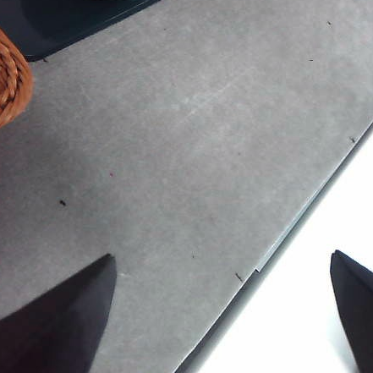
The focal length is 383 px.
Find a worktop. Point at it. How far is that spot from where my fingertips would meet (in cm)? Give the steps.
Where the fingertips would meet: pixel (227, 262), depth ≈ 12.3 cm
Worktop: pixel (201, 136), depth ≈ 36.4 cm
Ahead = object depth − fingertip depth = 36.4 − 12.3 = 24.1 cm
Right of the fingertips ≈ -2.3 cm
Down from the fingertips ≈ -6.2 cm
Total distance = √(ahead² + right² + down²) = √(24.1² + (-2.3)² + (-6.2)²) = 25.0 cm
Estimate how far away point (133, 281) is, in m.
0.300
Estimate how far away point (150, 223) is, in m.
0.320
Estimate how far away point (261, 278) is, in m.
0.348
